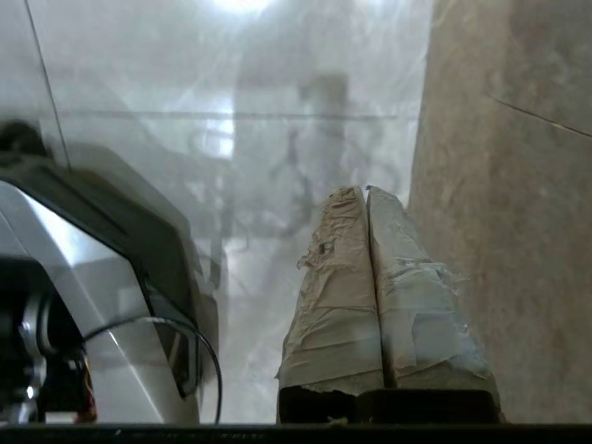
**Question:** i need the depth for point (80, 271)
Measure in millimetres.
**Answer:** 481 millimetres

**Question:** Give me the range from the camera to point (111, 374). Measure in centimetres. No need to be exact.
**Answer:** 53 centimetres

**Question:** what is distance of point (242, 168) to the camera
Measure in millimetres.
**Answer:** 619 millimetres

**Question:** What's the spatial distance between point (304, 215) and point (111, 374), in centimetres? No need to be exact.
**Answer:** 35 centimetres

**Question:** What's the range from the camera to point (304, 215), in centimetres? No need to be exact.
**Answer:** 66 centimetres

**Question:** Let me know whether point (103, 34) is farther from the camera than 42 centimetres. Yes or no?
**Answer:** Yes

